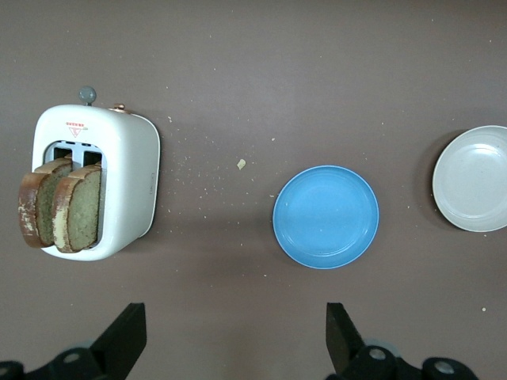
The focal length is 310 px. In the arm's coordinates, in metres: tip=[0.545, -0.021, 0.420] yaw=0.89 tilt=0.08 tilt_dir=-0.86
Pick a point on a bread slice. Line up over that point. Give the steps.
Bread slice: pixel (40, 184)
Spot straight below the gripper: (253, 187)
Offset right in the picture ≈ -0.249 m
Offset up in the picture ≈ 0.043 m
Picture right, in the arm's axes = (cos(yaw), sin(yaw)) = (cos(0.89), sin(0.89)) = (0.629, 0.777)
Picture up, in the arm's axes = (-sin(yaw), cos(yaw)) = (-0.777, 0.629)
Move = offset right · picture right + offset up · picture up = -0.249 · (0.629, 0.777) + 0.043 · (-0.777, 0.629) = (-0.190, -0.166) m
New position = tip + move = (0.545, -0.021) + (-0.190, -0.166) = (0.355, -0.187) m
Distance to move = √((-0.190)² + (-0.166)²) = 0.252 m
Lined up before the move (within 0.02 m)? 0.252 ≥ 0.02, so no
